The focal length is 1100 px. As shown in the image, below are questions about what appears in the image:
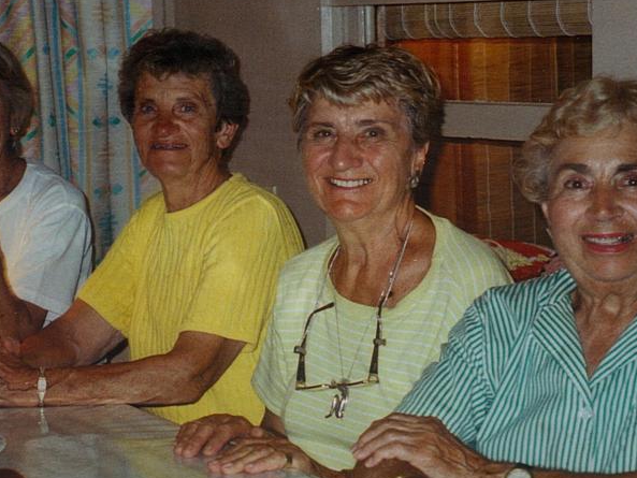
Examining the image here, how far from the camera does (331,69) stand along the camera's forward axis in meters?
1.88

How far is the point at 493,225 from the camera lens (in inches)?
110

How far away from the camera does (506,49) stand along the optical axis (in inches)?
104

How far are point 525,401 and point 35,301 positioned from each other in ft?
4.60

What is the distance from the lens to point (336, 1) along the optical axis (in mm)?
3052

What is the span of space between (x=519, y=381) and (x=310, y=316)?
42 centimetres

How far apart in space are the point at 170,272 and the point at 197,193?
175mm

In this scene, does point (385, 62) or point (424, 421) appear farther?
point (385, 62)

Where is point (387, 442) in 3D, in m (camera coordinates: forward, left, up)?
(1.52, -0.09, -0.28)

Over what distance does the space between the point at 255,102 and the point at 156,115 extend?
1.06m

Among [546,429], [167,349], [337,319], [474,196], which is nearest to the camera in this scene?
[546,429]

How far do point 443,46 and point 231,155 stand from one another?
924 millimetres

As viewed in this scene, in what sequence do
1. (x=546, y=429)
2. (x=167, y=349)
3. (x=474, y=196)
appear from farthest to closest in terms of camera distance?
(x=474, y=196)
(x=167, y=349)
(x=546, y=429)

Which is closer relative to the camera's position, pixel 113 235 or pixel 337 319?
pixel 337 319

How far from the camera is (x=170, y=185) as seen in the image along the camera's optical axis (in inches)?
92.4

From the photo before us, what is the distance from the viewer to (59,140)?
3.58m

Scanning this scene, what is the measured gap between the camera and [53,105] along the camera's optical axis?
11.6 feet

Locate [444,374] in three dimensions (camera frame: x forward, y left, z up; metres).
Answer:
(1.66, -0.19, -0.20)

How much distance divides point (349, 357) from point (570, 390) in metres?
0.43

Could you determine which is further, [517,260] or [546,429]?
[517,260]

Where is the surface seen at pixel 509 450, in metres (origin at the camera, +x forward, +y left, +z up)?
(1.58, -0.27, -0.30)

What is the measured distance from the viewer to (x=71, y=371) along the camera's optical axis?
202cm

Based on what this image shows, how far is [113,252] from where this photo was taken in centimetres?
242
